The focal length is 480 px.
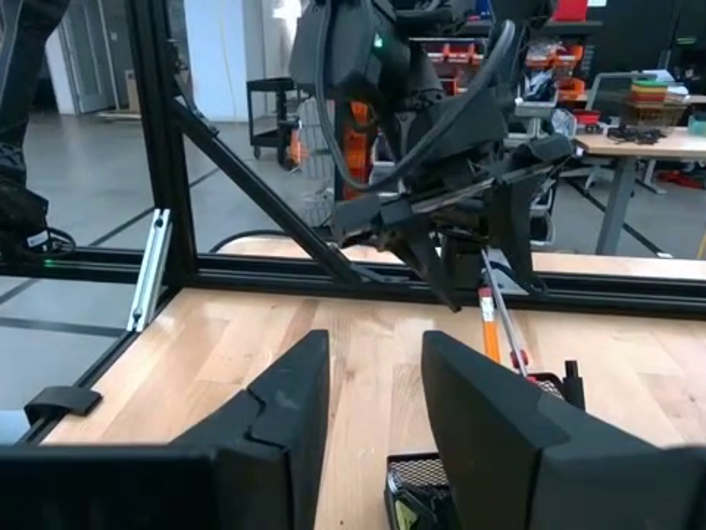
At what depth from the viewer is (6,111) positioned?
584mm

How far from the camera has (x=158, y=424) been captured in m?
0.385

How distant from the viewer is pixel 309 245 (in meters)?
0.569

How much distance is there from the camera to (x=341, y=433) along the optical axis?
38.3 centimetres

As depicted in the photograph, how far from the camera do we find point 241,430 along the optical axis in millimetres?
61

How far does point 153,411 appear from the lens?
399mm

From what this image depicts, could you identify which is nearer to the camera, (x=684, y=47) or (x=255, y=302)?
(x=255, y=302)

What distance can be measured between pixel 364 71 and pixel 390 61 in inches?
1.22

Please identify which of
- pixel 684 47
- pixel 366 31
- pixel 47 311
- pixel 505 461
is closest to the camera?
pixel 505 461

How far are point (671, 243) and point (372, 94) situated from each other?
3.111 meters

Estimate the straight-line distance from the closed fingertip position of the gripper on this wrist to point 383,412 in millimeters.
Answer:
318

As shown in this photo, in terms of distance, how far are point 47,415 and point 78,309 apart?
206.5 cm

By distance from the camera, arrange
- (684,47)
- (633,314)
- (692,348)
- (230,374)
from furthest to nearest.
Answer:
(684,47) → (633,314) → (692,348) → (230,374)

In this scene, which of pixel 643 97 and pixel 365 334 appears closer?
pixel 365 334

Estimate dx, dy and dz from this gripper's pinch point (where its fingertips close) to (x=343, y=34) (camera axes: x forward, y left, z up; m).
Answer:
(0.183, 0.011, 0.161)

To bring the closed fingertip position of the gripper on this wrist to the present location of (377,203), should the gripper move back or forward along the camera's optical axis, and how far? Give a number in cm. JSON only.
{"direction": "forward", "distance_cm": 21.3}

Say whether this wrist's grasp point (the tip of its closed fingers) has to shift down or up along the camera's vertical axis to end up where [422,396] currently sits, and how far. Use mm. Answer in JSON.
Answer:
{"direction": "down", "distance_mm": 99}

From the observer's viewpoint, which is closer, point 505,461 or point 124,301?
point 505,461

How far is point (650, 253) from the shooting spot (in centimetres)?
271.2

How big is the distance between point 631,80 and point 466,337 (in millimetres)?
2492

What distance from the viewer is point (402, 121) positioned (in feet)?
1.120

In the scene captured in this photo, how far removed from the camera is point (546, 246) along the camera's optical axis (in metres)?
2.175

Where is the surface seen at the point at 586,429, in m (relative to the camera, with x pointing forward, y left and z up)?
(0.061, -0.030, -0.021)

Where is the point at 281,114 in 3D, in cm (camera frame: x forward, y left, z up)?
(454.5, 68.9, 144.8)

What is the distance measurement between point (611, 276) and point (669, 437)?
269 mm

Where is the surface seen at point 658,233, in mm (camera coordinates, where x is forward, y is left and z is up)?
(2979, -1867, 193)

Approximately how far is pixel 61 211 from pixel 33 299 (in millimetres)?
1207
